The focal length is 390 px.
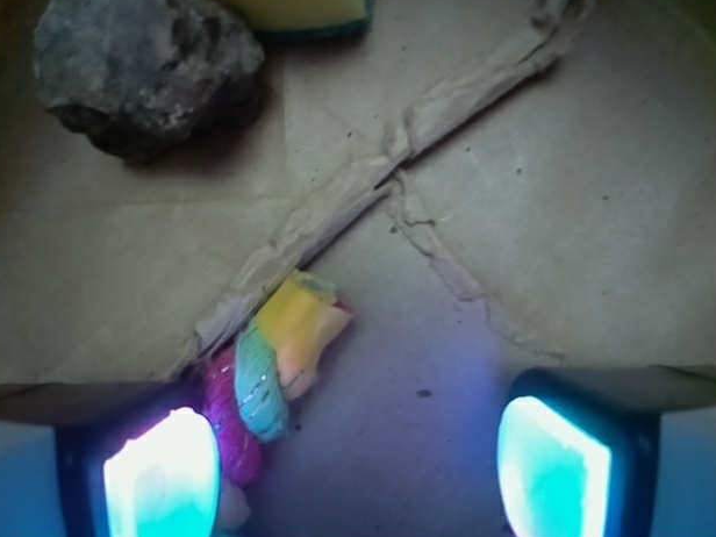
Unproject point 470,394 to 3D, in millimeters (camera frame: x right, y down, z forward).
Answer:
(20, 23, 69)

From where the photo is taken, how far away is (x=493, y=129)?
0.234ft

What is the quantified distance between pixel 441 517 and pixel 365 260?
4.9cm

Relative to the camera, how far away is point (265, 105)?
75mm

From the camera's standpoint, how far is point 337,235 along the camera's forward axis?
7.1cm

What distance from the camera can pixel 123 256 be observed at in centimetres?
7.6

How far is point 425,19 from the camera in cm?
7.2

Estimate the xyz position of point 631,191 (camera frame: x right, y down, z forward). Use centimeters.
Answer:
(5.0, -1.4, 6.9)

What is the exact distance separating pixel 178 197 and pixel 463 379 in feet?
0.22

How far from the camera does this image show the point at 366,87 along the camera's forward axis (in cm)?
7.3

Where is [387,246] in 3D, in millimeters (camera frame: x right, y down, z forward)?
(5, -4, 71)

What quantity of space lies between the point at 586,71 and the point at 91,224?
4.12 inches

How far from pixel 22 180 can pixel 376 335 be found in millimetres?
88

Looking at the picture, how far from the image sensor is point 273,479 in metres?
0.07

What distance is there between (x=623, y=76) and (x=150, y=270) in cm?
10.0

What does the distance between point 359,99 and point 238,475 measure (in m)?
0.07

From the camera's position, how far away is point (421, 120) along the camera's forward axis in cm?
6.9

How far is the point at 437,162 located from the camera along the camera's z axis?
0.235 feet
